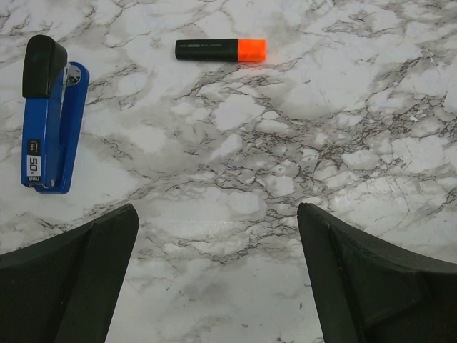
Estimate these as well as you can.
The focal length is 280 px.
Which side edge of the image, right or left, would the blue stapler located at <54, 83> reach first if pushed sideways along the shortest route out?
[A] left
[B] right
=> A
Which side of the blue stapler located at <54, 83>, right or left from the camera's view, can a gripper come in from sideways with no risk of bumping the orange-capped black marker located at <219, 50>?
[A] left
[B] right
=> A
